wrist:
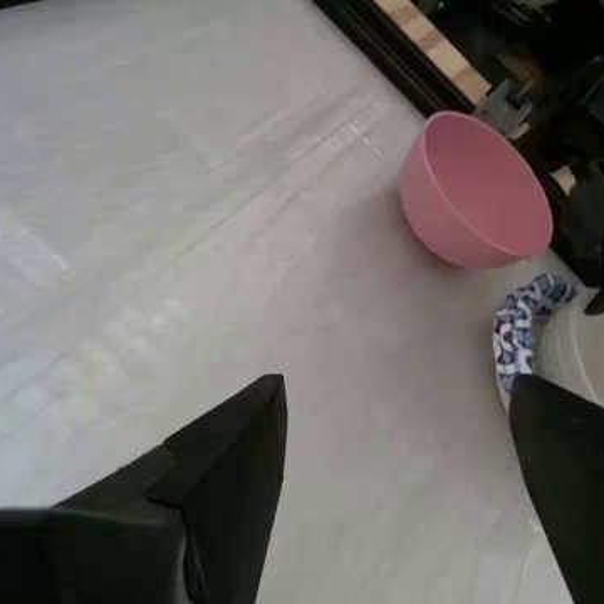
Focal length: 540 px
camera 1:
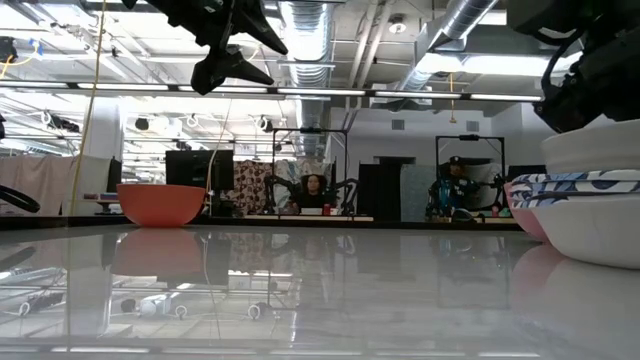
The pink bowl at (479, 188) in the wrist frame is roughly 14.1cm across.
